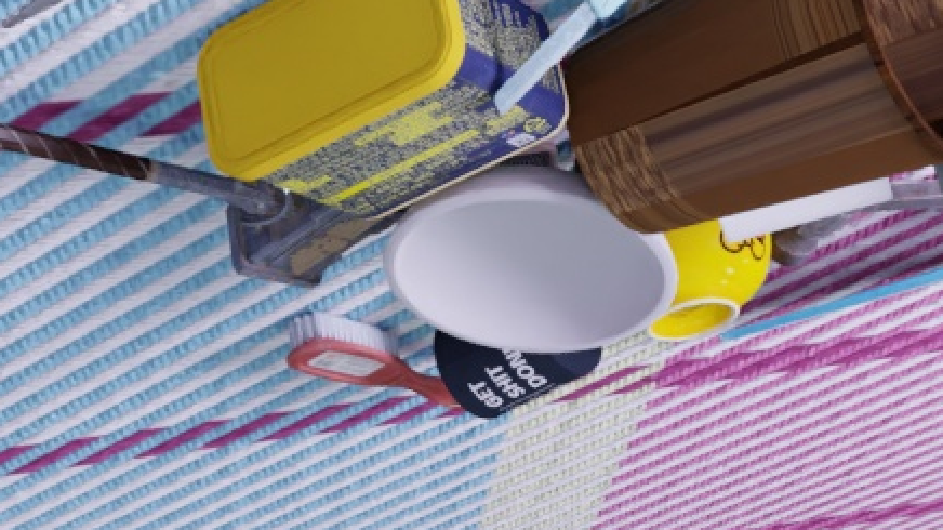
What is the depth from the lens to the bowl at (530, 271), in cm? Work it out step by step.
Edges: (384, 262), (674, 264)
Physical span parallel to the image plane ≈ 14.9 cm
Apparent span = sqrt((674 - 384)^2 + (264 - 262)^2) = 290 px
Focal length ≈ 1980 px
Depth = focal length * physical span / apparent span = 1980 * 14.9 / 290 = 101.7 cm
